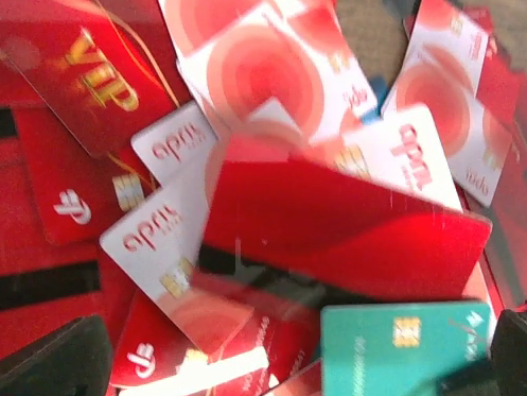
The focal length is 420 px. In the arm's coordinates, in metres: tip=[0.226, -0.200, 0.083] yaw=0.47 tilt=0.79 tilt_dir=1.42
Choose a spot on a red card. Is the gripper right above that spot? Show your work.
Red card: pixel (84, 192)
Going straight down, the gripper lands at: (214, 314)
Error right in the image ≈ -0.044 m
Error up in the image ≈ 0.041 m
Image right, in the arm's axes = (cos(yaw), sin(yaw)) = (cos(0.47), sin(0.47)) = (0.892, 0.453)
Image up, in the arm's axes = (-sin(yaw), cos(yaw)) = (-0.453, 0.892)
Move = error right × image right + error up × image up = -0.044 × (0.892, 0.453) + 0.041 × (-0.453, 0.892) = (-0.058, 0.017) m
Goal = tip + move = (0.226, -0.200) + (-0.058, 0.017) = (0.168, -0.183) m
Length of the move = √((-0.058)² + 0.017²) = 0.060 m
Lined up (within 0.02 m)? 0.060 ≥ 0.02, so no
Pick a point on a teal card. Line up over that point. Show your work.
Teal card: pixel (387, 354)
Going straight down, the gripper lands at: (214, 314)
Error right in the image ≈ 0.046 m
Error up in the image ≈ -0.012 m
Image right, in the arm's axes = (cos(yaw), sin(yaw)) = (cos(0.47), sin(0.47)) = (0.892, 0.453)
Image up, in the arm's axes = (-sin(yaw), cos(yaw)) = (-0.453, 0.892)
Move = error right × image right + error up × image up = 0.046 × (0.892, 0.453) + (-0.012) × (-0.453, 0.892) = (0.046, 0.010) m
Goal = tip + move = (0.226, -0.200) + (0.046, 0.010) = (0.272, -0.190) m
Length of the move = √(0.046² + 0.010²) = 0.047 m
Lined up before the move (within 0.02 m)? 0.047 ≥ 0.02, so no
